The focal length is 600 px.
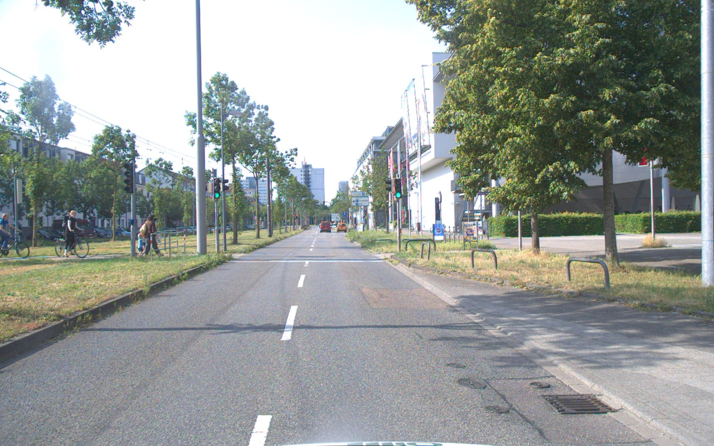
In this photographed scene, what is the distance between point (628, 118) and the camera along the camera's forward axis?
47.1 feet

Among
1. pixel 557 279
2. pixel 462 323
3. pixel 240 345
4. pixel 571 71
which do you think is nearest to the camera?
pixel 240 345

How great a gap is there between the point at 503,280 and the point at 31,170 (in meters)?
55.0

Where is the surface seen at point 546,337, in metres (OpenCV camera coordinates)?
(2.36, 1.45, 7.73)

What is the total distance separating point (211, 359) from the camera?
262 inches

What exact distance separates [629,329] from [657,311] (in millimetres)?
1379

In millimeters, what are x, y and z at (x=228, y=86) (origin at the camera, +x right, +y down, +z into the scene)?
(-7694, -7246, 34319)

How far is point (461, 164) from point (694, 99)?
8.24m

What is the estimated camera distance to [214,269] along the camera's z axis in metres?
18.6

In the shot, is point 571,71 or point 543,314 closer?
point 543,314

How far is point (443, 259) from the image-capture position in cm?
1875

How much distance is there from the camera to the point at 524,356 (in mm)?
6875

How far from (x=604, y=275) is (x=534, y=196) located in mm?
2434

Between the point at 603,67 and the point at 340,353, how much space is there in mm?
8887

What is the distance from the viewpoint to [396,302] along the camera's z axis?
11372 millimetres

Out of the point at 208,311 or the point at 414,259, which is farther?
the point at 414,259

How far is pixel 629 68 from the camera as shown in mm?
13963

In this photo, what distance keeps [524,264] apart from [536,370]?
1103cm

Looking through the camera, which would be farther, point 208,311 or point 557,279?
point 557,279

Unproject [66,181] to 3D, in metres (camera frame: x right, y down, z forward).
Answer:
(-28.99, -3.58, 58.71)

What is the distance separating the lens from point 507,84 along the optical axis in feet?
42.6

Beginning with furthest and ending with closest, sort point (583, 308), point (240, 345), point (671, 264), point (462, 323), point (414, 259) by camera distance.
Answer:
point (414, 259) → point (671, 264) → point (583, 308) → point (462, 323) → point (240, 345)

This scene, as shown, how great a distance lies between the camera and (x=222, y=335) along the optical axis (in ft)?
26.5
